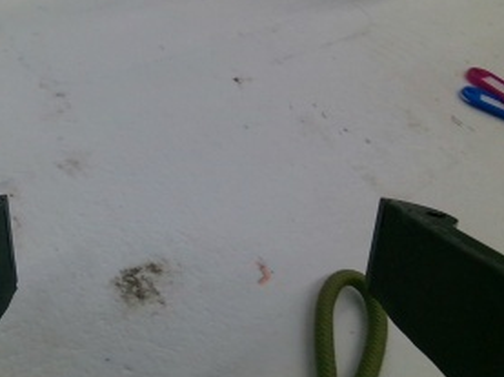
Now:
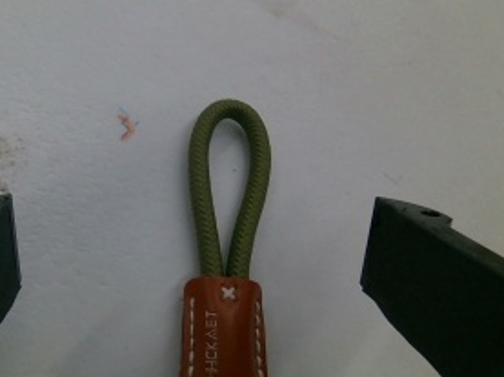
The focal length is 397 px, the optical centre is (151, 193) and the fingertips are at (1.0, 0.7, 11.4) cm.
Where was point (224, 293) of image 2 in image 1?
out of view
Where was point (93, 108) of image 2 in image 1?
[238, 252]
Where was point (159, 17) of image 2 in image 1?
[296, 188]
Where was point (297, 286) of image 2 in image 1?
out of view
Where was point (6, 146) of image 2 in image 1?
[168, 267]
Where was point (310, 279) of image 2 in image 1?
out of view
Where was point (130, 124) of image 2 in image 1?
[266, 271]
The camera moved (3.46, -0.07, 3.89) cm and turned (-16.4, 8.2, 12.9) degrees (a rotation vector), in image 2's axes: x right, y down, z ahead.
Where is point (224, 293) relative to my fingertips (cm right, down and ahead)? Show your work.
Same point in image 1: out of view, so can't triangulate
Depth by eye ≈ 11.4 cm
Right of the camera = (x − centre x) × depth ÷ focal length = (224 − 151) × 11.4 ÷ 397 = 2.1 cm
Down from the camera = (y − centre y) × depth ÷ focal length = (293 − 193) × 11.4 ÷ 397 = 2.9 cm
From the fingertips = (right, down, depth) − fingertips = (2.1, 2.9, 11.4) − (1.0, 0.7, 11.4) = (1.1, 2.2, 0.0) cm
Would closing now pinch that exact spot? no
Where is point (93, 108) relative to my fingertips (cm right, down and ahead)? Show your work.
Same point in image 1: (238, 252)
Lens distortion: small
Without the rotation = (238, 252) rotated by (16.4, -8.2, -12.9) degrees = (178, 124)
Parallax in x = 178 − 93 = 85 px
Pixels from centre = 178 − 151 = 27 px
Depth = (focal length × move right − pixels from centre × move ahead) ÷ parallax = (397 × 3.46 − 27 × 3.89) ÷ 85 = (1373.62 − 105.03) ÷ 85 = 1268.59 ÷ 85 = 14.9 cm
Right of the camera = (x − centre x) × depth ÷ focal length = (93 − 151) × 14.9 ÷ 397 = -2.2 cm
Down from the camera = (y − centre y) × depth ÷ focal length = (108 − 193) × 14.9 ÷ 397 = -3.2 cm
From the fingertips = (right, down, depth) − fingertips = (-2.2, -3.2, 14.9) − (1.0, 0.7, 11.4) = (-3.2, -3.9, 3.5) cm
Would closing now pinch that exact spot? no
